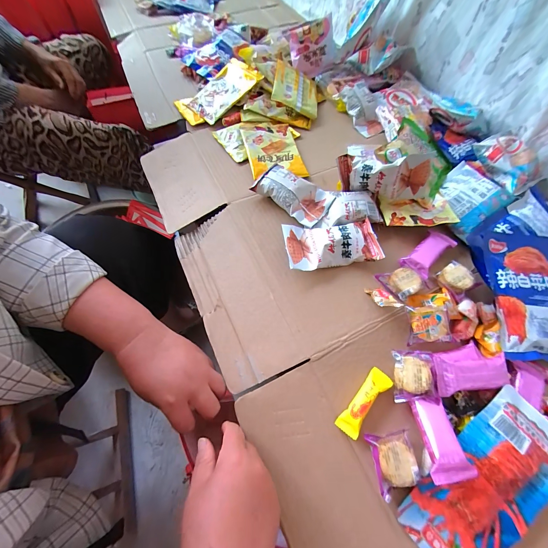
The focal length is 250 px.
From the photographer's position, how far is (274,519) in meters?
0.223

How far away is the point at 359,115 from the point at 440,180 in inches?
8.56

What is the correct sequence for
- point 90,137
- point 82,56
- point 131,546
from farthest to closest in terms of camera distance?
point 82,56 > point 90,137 > point 131,546

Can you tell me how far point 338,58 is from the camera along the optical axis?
0.572 metres

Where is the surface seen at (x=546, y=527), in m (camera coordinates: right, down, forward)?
(0.295, 0.274, 0.270)

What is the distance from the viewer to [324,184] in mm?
483

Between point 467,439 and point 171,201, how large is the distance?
1.807ft

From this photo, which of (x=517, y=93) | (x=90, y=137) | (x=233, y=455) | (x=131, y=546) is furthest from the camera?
(x=90, y=137)

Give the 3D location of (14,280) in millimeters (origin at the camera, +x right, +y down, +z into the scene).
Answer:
(-295, 7, 284)

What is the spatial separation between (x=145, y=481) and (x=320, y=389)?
0.636 m

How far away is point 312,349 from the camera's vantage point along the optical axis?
0.327 metres

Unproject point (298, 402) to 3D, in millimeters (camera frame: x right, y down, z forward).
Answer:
(31, 160, 312)

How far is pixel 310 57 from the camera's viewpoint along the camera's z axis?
0.578 m

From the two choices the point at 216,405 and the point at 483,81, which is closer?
the point at 216,405

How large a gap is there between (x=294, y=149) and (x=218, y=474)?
0.509m

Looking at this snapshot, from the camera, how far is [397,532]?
10.32 inches

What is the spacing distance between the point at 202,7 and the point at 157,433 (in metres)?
1.337

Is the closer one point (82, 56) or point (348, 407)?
point (348, 407)

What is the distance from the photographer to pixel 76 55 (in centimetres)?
81.2

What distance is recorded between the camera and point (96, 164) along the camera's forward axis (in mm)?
760

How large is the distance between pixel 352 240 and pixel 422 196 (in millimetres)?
158

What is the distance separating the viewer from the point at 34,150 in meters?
0.683
